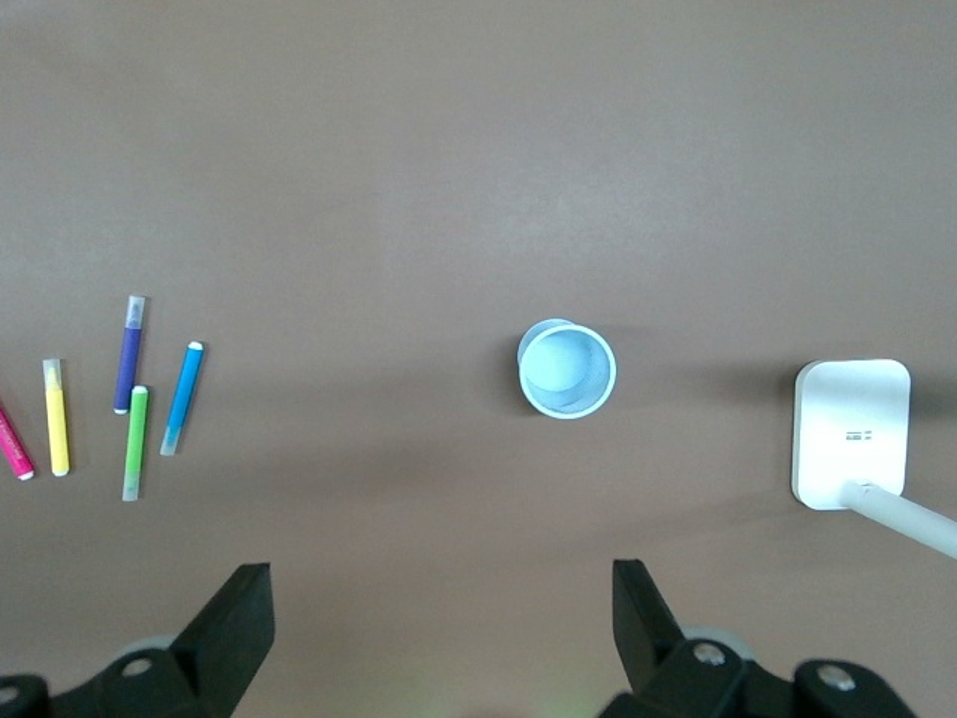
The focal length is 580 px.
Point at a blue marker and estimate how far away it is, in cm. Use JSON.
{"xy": [181, 395], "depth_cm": 62.9}
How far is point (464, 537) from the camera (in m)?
0.662
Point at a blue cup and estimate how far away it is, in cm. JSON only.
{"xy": [568, 370], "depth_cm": 62.8}
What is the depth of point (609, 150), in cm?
60.6
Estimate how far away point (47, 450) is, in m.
0.650
